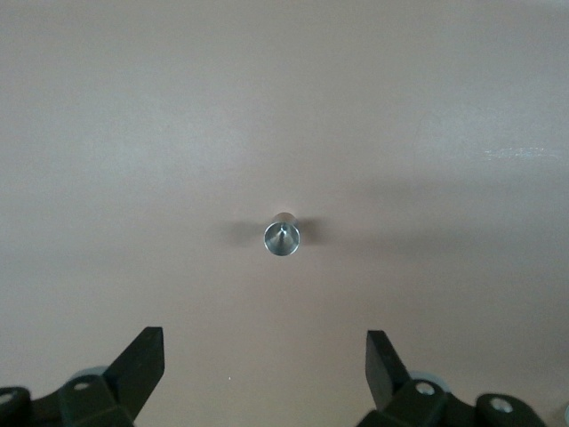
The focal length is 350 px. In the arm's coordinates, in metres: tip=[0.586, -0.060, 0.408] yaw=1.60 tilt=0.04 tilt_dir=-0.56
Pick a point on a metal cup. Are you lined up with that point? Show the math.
Metal cup: at (281, 235)
Where the gripper would land: (284, 235)
Offset right in the picture ≈ -0.004 m
Offset up in the picture ≈ 0.000 m
Picture right, in the arm's axes = (cos(yaw), sin(yaw)) = (cos(1.60), sin(1.60)) = (-0.029, 1.000)
Picture up, in the arm's axes = (-sin(yaw), cos(yaw)) = (-1.000, -0.029)
Move = offset right × picture right + offset up × picture up = -0.004 × (-0.029, 1.000) + 0.000 × (-1.000, -0.029) = (0.000, -0.004) m
Goal = tip + move = (0.586, -0.060) + (0.000, -0.004) = (0.586, -0.064) m
Distance to move = √(0.000² + (-0.004)²) = 0.004 m
Lined up (within 0.02 m)? 0.004 < 0.02, so yes
